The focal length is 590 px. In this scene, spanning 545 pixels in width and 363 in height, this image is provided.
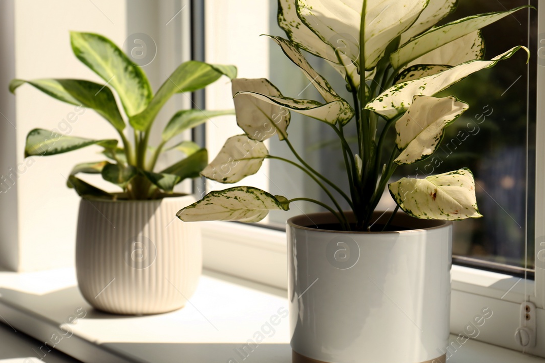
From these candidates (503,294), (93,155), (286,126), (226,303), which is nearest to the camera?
(286,126)

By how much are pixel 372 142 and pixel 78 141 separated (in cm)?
38

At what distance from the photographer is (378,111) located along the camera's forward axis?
1.61 feet

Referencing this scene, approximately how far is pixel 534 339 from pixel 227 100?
693mm

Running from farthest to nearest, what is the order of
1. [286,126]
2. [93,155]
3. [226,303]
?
[93,155] > [226,303] > [286,126]

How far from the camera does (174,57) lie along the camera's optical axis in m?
1.20

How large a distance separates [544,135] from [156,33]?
31.8 inches

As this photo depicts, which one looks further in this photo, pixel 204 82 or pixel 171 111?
pixel 171 111

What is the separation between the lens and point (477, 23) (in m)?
0.51

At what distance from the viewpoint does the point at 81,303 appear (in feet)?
2.94

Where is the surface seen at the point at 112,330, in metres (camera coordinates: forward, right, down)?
(0.77, -0.21, 0.19)

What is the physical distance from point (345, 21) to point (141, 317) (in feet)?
1.73

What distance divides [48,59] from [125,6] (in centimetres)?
19

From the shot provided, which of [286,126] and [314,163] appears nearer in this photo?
[286,126]

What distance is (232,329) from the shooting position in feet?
2.56

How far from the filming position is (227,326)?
2.60 feet

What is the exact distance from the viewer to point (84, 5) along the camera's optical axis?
1104mm

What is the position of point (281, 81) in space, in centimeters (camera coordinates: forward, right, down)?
(107, 2, -18)

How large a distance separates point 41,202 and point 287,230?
2.12 feet

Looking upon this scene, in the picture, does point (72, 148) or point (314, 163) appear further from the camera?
point (314, 163)

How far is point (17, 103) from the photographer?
40.5 inches

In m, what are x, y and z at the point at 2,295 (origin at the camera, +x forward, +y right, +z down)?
(0.93, -0.43, 0.18)

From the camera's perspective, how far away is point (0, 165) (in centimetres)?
108
